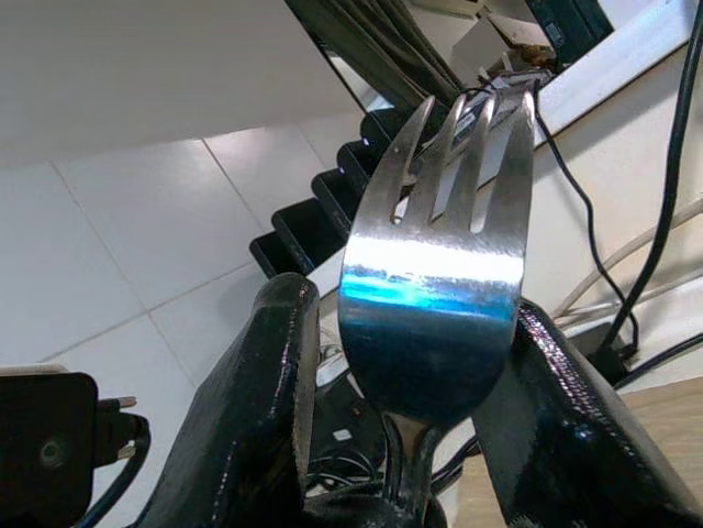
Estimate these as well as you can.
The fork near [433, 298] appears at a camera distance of 7cm.
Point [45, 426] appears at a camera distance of 12cm.
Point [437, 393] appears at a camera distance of 7cm.
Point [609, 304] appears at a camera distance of 39cm.
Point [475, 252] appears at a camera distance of 7cm.
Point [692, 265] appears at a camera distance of 36cm.
